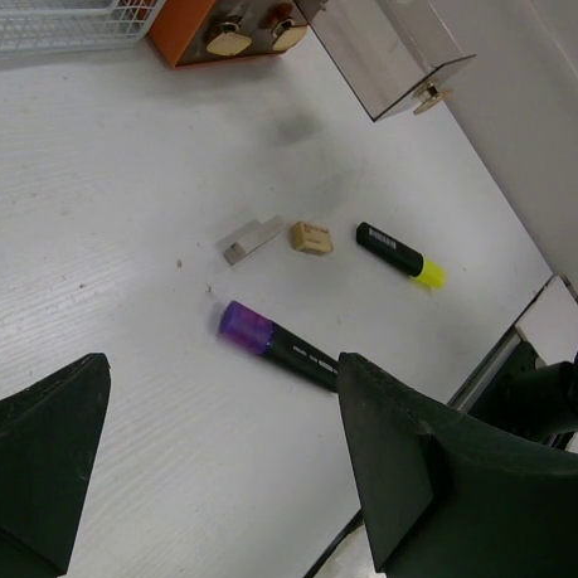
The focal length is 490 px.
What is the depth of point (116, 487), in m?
0.26
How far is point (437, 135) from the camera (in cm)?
64.8
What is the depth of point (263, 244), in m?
0.38
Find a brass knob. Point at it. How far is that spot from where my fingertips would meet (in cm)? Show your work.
Where the fingertips would meet: pixel (219, 363), depth ≈ 14.9 cm
Brass knob: pixel (228, 43), depth ≈ 39.7 cm
Ahead = object depth − fingertip depth = 39.7 − 14.9 = 24.8 cm
Right of the fingertips ≈ -0.3 cm
Down from the fingertips ≈ -23.2 cm
Straight-line distance = √(ahead² + right² + down²) = √(24.8² + (-0.3)² + (-23.2)²) = 34.0 cm
